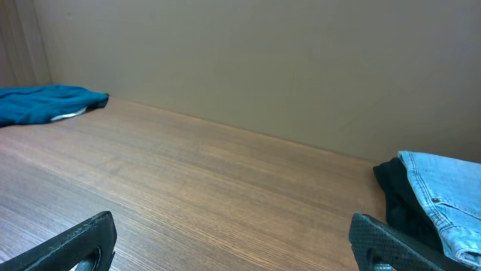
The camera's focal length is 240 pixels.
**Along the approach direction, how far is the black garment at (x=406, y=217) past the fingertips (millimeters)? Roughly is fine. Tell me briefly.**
The black garment at (x=406, y=217) is 209 millimetres ahead.

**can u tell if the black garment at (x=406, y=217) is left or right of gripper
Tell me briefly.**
Pretty sure it's right.

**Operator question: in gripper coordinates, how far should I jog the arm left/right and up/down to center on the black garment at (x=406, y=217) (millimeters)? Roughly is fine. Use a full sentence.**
Move the gripper 253 millimetres to the right and 194 millimetres down.

